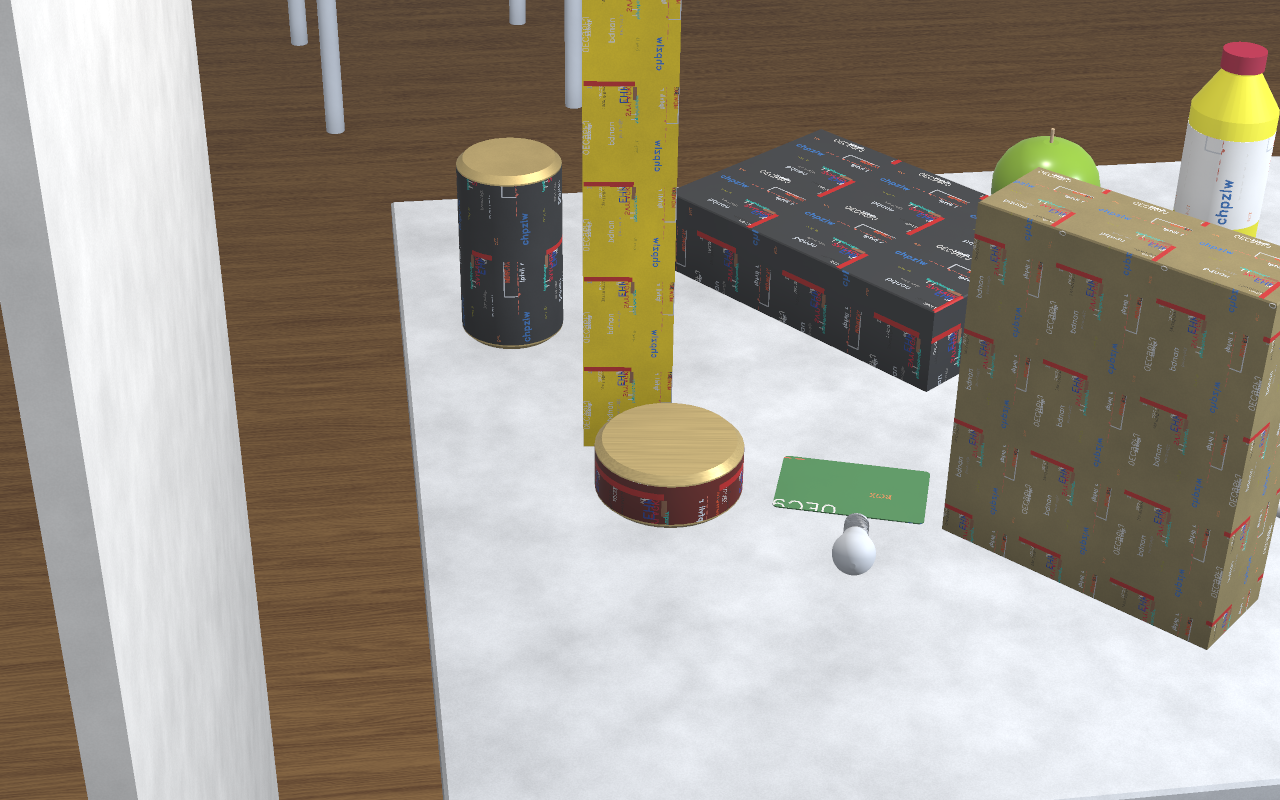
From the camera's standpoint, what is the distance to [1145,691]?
3.261 feet

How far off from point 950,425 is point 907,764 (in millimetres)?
311

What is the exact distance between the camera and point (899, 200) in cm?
134.2

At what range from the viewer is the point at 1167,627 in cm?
103.3

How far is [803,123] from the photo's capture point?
3105 mm

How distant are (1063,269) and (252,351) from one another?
64.70 inches

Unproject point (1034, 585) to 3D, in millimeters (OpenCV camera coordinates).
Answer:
(212, 100, 1069)

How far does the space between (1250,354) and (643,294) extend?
346mm

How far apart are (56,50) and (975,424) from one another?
0.532m

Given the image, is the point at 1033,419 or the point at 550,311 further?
the point at 550,311

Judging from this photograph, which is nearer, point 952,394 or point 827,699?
point 827,699

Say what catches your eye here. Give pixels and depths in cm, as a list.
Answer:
- bottle [1229,143]: 137.3 cm
- box [839,250]: 127.7 cm

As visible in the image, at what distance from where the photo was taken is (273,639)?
1988 millimetres

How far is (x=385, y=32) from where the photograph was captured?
341.7 cm

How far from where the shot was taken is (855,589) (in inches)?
41.87

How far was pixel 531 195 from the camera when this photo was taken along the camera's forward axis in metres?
1.222

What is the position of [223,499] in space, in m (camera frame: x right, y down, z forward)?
(-0.287, 0.069, 1.370)
